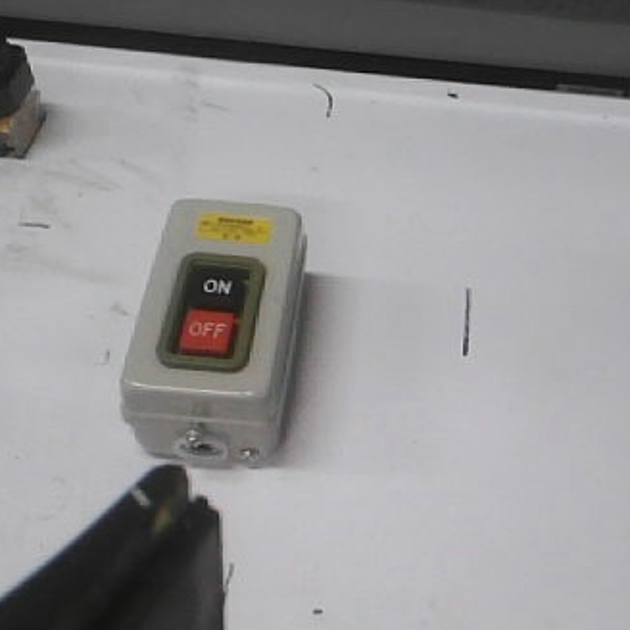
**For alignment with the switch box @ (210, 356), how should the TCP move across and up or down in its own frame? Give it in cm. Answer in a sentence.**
Go 7.8 centimeters left and 8.0 centimeters down.

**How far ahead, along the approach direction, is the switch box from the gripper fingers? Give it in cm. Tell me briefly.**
Something like 21.3 centimeters.

